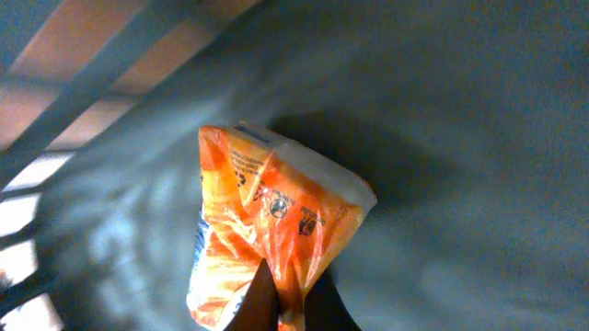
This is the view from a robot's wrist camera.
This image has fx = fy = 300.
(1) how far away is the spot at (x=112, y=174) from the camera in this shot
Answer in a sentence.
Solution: It's about 11.8cm away.
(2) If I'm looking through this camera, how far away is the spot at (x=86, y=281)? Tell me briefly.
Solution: 13.6cm, roughly.
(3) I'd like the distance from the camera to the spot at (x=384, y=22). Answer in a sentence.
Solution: The camera is 8.5cm from the spot at (x=384, y=22).
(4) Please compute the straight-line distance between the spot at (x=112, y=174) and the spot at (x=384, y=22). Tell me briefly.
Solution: 11.2cm or so.
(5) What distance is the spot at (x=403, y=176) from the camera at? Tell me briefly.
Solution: Estimated at 9.1cm.
